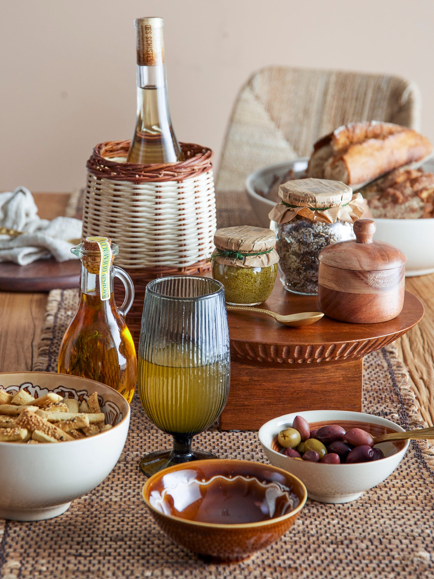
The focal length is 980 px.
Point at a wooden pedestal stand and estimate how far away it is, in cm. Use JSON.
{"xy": [300, 359], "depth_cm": 94.9}
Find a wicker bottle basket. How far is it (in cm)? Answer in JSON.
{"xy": [150, 215], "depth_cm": 103.8}
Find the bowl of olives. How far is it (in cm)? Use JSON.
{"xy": [333, 451], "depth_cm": 85.9}
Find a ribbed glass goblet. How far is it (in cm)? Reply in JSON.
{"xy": [183, 362], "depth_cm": 86.2}
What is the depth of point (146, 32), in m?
1.009
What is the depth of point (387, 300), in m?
0.965
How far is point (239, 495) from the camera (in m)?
0.807
